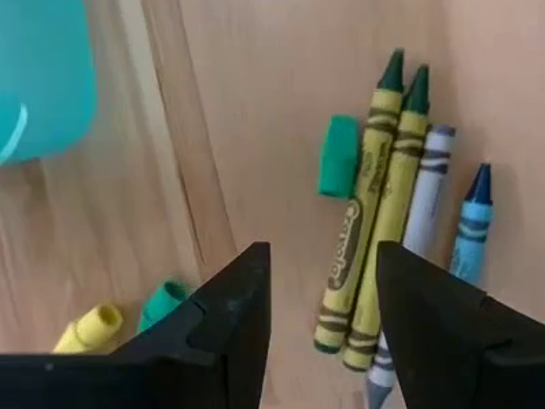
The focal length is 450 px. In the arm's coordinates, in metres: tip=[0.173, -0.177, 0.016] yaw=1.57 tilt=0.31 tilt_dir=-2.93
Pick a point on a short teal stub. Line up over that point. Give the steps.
Short teal stub: at (338, 155)
Going straight down, the gripper lands at: (326, 244)
Offset right in the image ≈ 0.004 m
Offset up in the image ≈ 0.028 m
Image right, in the arm's axes = (cos(yaw), sin(yaw)) = (cos(1.57), sin(1.57)) = (0.001, 1.000)
Image up, in the arm's axes = (-sin(yaw), cos(yaw)) = (-1.000, 0.001)
Move = offset right × image right + offset up × image up = 0.004 × (0.001, 1.000) + 0.028 × (-1.000, 0.001) = (-0.028, 0.004) m
Goal = tip + move = (0.173, -0.177) + (-0.028, 0.004) = (0.145, -0.173) m
Distance to move = √((-0.028)² + 0.004²) = 0.028 m
Lined up before moving (within 0.02 m)? 0.028 ≥ 0.02, so no
